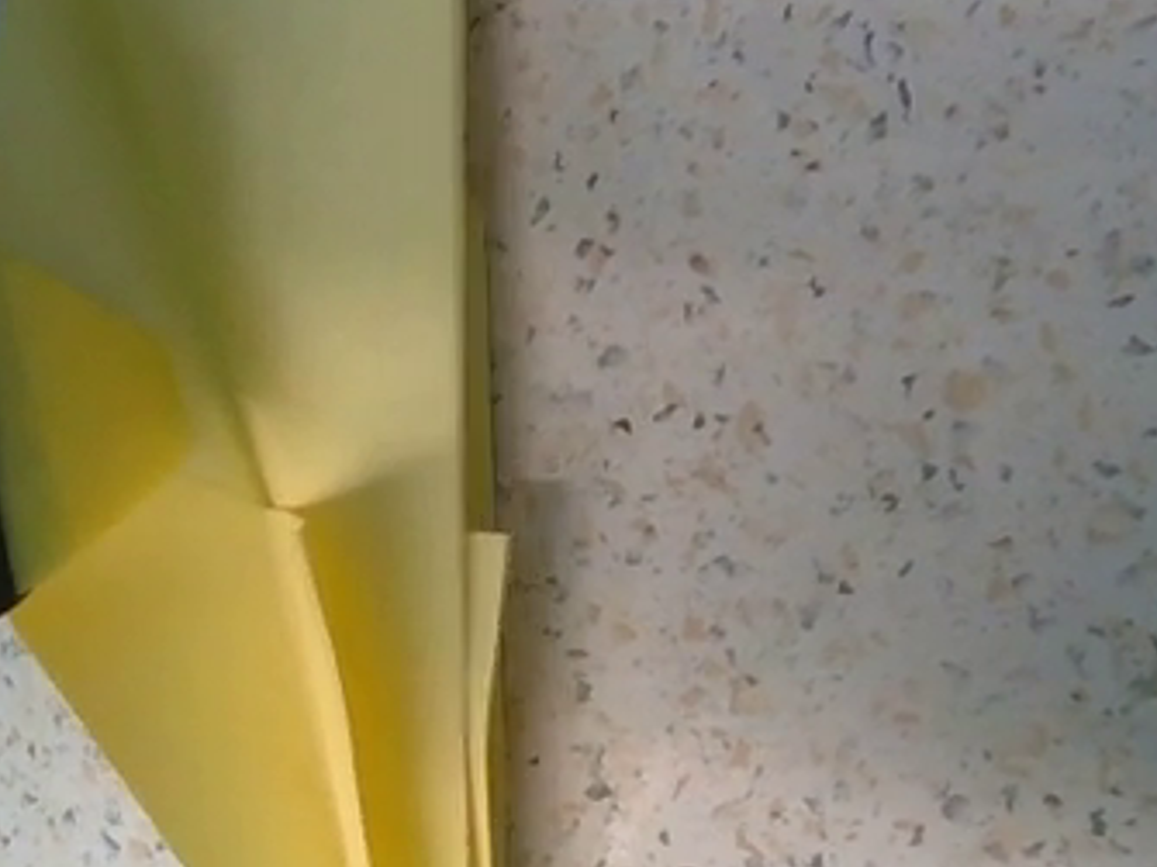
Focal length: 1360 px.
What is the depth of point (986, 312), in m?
0.138
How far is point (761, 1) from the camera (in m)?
0.149
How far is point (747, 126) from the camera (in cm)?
15.0
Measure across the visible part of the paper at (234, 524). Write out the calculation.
Physical span ≈ 5.1 cm
Endpoints: (16, 537), (485, 511)
Apparent span = sqrt((485 - 16)^2 + (537 - 511)^2) = 470 px
